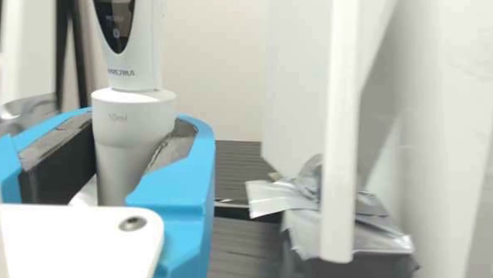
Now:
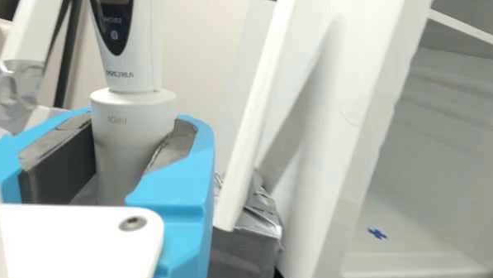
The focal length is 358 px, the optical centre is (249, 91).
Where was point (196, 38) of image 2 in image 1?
[210, 23]
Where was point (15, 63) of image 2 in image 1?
[17, 104]
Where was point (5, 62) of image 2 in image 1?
[5, 106]
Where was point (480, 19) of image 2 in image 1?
out of view
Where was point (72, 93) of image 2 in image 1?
hidden
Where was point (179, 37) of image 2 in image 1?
[192, 26]
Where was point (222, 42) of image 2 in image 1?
[238, 20]
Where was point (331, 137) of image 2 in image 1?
[448, 103]
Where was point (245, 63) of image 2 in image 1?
[282, 34]
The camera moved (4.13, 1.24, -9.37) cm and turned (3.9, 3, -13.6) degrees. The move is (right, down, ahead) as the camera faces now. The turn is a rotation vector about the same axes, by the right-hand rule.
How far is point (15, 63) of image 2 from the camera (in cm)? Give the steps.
Match in image 1: (17, 104)
Lens distortion: small
Without the rotation = (17, 104) rotated by (-3.9, -3, 13.6) degrees = (-10, 70)
Parallax in x = -10 - 15 = -25 px
Pixels from centre = -10 - 249 = -259 px
Depth = (focal length * move right - pixels from centre * move ahead) / parallax = (358 * 4.13 - (-259) * (-9.37)) / (-25) = (1478.54 - 2426.83) / (-25) = -948.29 / (-25) = 37.9 cm
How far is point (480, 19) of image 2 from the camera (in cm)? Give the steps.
Match in image 1: out of view, so can't triangulate
Depth: about 56.1 cm
